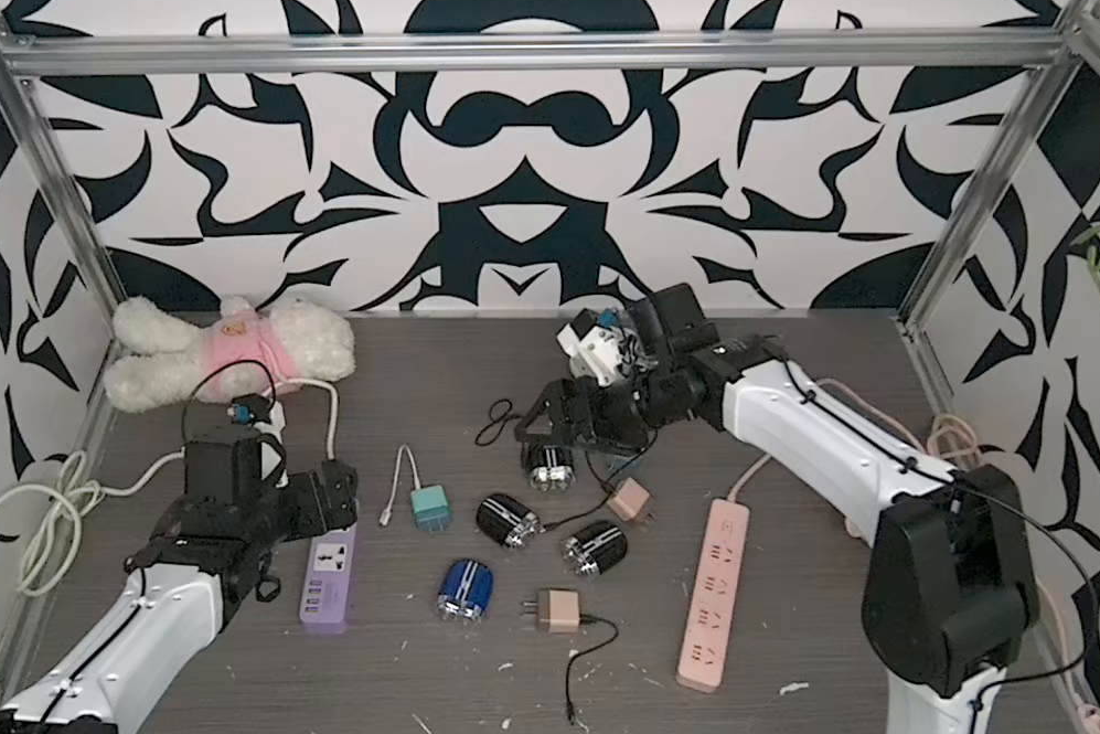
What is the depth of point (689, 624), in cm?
90.4
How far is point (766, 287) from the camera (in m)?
1.24
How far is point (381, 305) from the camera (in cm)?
125.3
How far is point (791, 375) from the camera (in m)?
0.66
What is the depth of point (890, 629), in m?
0.55
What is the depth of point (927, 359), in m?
1.24
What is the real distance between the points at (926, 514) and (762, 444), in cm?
15.3
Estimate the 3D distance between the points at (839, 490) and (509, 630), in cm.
44.4
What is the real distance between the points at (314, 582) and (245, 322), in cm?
36.8
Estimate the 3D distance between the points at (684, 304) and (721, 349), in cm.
7.1
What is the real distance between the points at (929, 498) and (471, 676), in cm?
52.0
